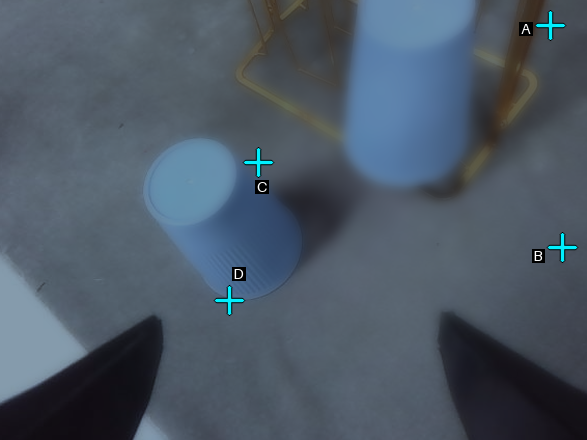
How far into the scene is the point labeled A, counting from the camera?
roughly 376 millimetres
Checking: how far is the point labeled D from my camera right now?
roughly 344 millimetres
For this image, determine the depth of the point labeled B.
roughly 306 millimetres
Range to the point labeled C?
roughly 387 millimetres
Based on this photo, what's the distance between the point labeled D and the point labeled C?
roughly 117 millimetres
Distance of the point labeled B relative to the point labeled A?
roughly 192 millimetres
